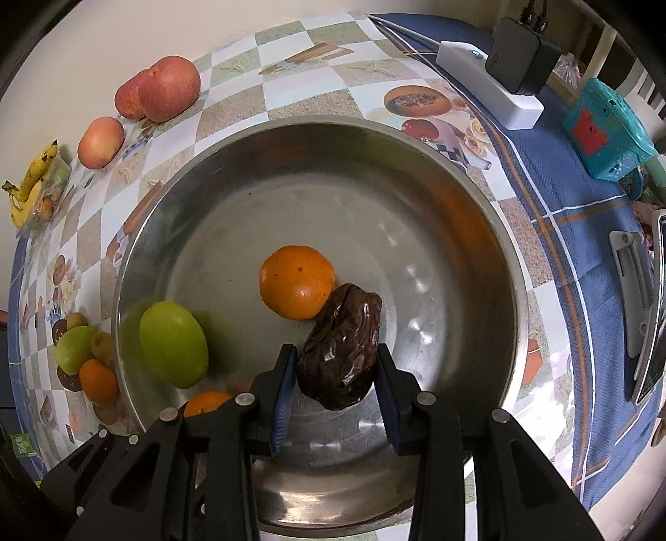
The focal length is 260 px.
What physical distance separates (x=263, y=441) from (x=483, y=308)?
112mm

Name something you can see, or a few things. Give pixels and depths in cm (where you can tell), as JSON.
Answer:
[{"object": "bananas", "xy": [31, 187]}, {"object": "steel bowl", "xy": [491, 232], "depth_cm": 10.2}, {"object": "dark wrinkled fruit", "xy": [341, 345], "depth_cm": 10.0}, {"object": "green fruit", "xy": [172, 343], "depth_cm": 11.0}]

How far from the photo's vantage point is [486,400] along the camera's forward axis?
0.095 m

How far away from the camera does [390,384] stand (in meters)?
0.088

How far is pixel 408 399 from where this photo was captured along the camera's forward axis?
0.079 metres

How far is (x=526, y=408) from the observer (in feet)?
0.354

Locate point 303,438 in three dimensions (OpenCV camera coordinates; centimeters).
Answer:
(-1.6, 8.5, 12.4)

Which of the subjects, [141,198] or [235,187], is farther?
[141,198]

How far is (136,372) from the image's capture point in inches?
4.76

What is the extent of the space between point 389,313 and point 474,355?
5.1 cm

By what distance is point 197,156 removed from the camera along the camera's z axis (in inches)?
5.25

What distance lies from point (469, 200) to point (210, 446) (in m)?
0.143

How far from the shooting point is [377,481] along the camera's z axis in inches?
4.08

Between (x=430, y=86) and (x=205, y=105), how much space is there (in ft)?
0.711

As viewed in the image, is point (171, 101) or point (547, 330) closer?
point (547, 330)

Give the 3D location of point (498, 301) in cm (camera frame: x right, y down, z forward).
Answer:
(7.9, 0.7, 10.2)

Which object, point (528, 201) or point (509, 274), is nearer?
point (509, 274)

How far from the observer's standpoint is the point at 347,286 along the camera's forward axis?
4.53 inches
